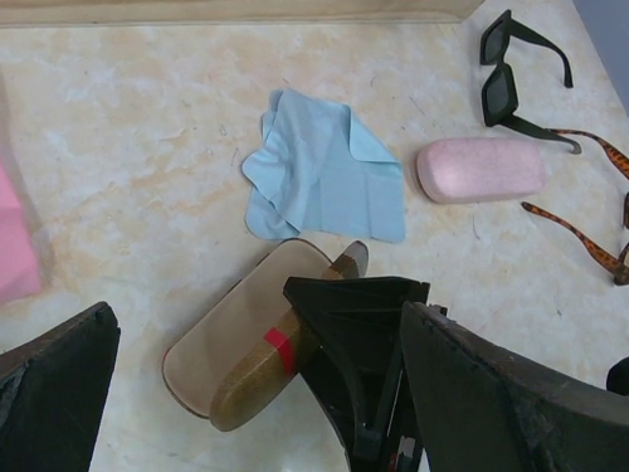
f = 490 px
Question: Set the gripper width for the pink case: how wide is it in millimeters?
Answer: Approx. 61 mm

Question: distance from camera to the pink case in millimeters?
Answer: Approx. 463 mm

